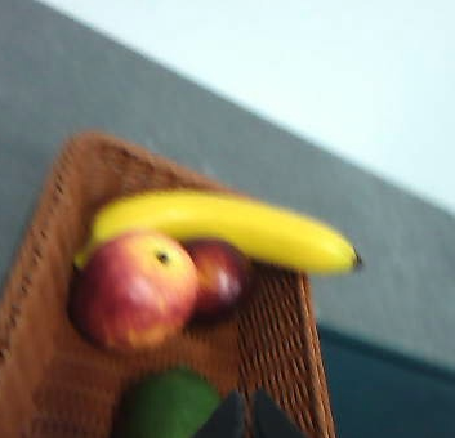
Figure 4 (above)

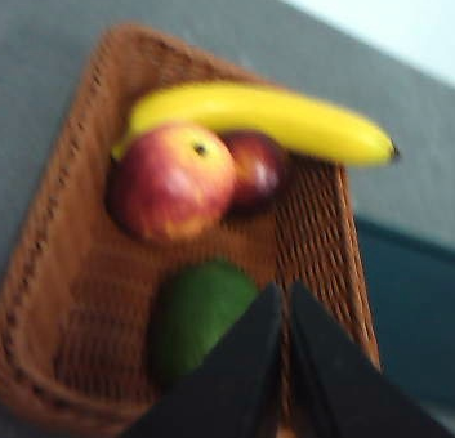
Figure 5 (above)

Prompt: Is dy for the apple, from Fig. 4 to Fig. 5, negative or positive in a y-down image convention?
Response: negative

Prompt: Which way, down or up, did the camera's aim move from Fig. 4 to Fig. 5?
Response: down

